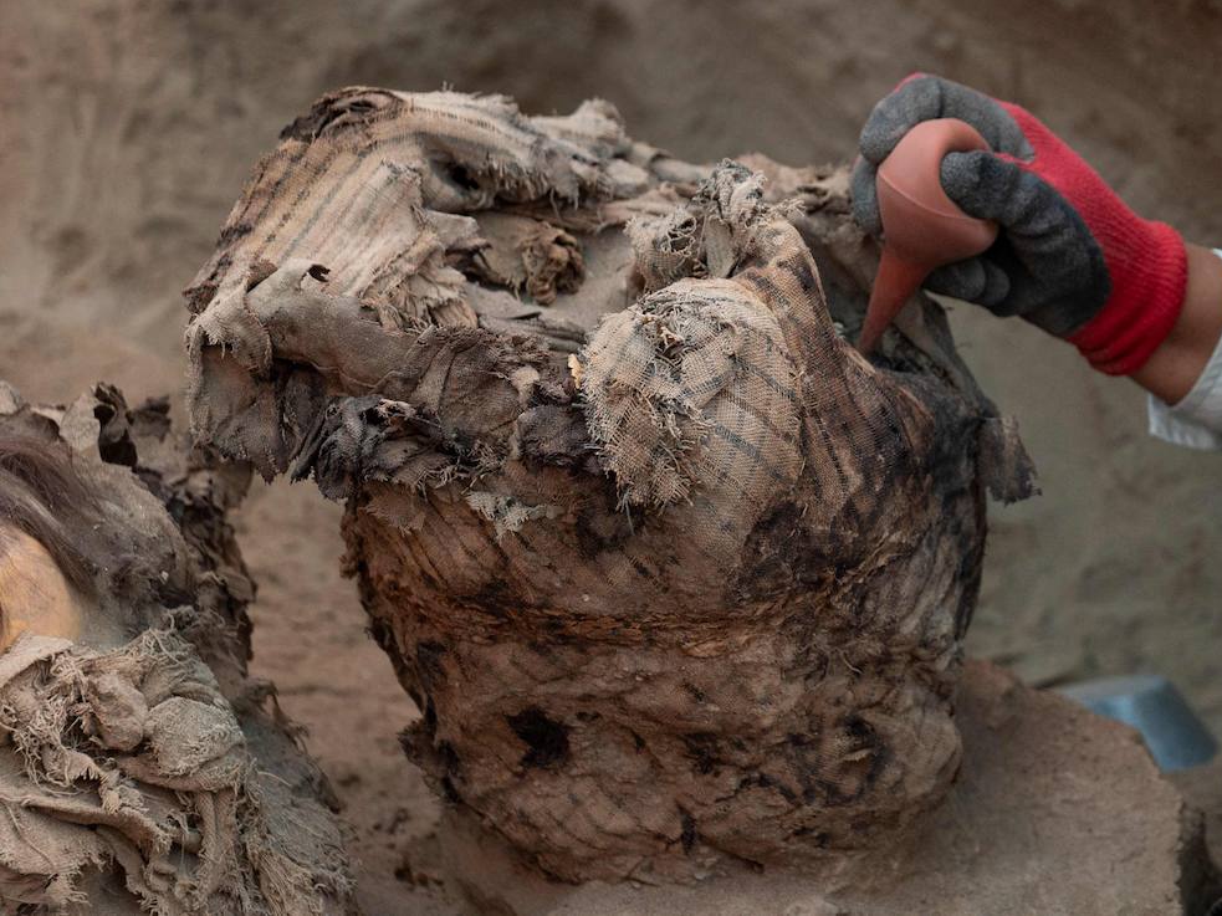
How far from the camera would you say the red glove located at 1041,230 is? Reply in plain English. About 1.28 meters from the camera.
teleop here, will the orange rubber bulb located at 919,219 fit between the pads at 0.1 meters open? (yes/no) Yes
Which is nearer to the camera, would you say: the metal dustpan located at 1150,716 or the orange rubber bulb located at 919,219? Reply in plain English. Closer: the orange rubber bulb
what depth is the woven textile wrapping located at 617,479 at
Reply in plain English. Maybe 1.10 meters.
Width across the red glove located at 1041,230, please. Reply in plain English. Probably around 0.09 meters.
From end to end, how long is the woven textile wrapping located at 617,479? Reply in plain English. It measures roughly 0.42 meters.
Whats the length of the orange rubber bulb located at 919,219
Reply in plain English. 0.12 meters, roughly.
